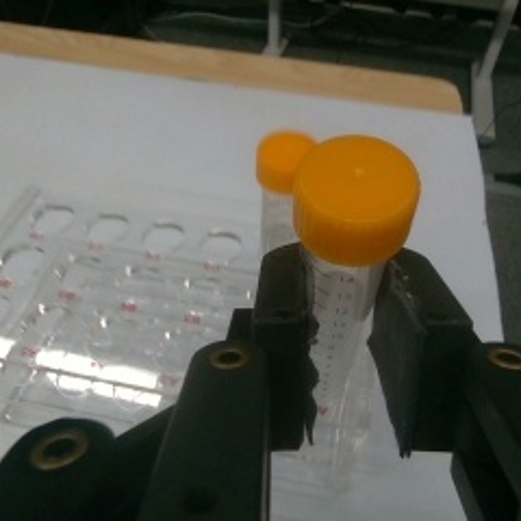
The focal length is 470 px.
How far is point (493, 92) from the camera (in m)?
1.621
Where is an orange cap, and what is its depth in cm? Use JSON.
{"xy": [357, 179], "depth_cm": 6.7}
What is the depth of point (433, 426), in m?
0.080
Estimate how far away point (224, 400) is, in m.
0.061
